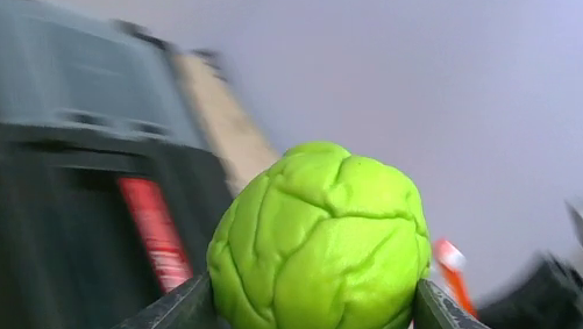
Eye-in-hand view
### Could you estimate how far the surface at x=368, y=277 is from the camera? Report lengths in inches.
4.7 inches from the camera.

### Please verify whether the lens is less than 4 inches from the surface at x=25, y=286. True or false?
False.

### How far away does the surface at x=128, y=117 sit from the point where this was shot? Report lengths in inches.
That's 13.8 inches.

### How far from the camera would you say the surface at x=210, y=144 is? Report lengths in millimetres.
About 396 millimetres from the camera.

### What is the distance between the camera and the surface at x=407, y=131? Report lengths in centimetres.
The surface at x=407, y=131 sits about 84.0 centimetres away.

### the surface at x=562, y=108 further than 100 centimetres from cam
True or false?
False.

